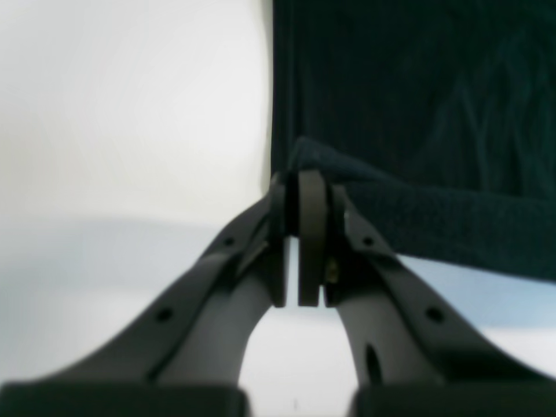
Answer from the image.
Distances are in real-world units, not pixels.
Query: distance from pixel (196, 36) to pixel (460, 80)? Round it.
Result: About 0.23 meters apart.
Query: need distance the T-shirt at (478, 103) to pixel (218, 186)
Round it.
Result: Roughly 0.23 meters in a straight line.
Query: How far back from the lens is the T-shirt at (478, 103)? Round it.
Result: I'd estimate 0.26 meters.
